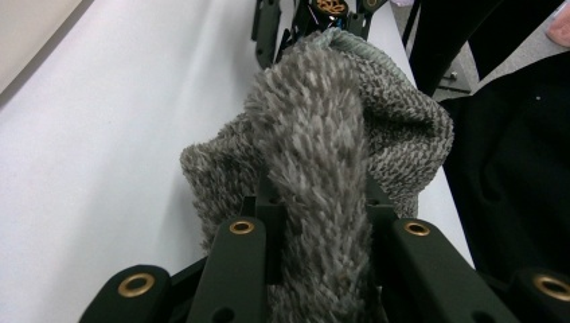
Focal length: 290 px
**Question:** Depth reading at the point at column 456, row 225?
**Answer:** ~0.179 m

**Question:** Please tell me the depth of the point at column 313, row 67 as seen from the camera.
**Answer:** ~0.083 m

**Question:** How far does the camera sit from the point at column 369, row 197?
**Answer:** ~0.086 m

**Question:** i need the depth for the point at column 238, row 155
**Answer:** ~0.115 m

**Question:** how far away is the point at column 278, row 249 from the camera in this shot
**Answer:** ~0.082 m

